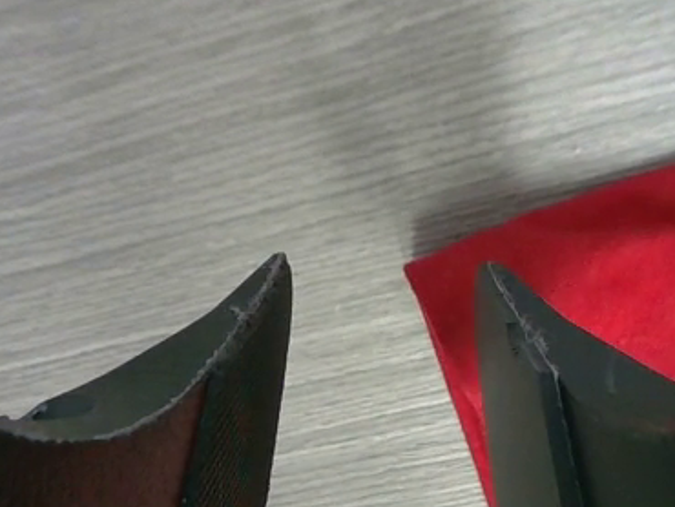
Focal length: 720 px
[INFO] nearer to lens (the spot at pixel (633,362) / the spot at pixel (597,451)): The spot at pixel (597,451).
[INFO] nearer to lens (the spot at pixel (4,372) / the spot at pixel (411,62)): The spot at pixel (411,62).
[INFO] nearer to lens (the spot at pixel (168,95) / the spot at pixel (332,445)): The spot at pixel (168,95).
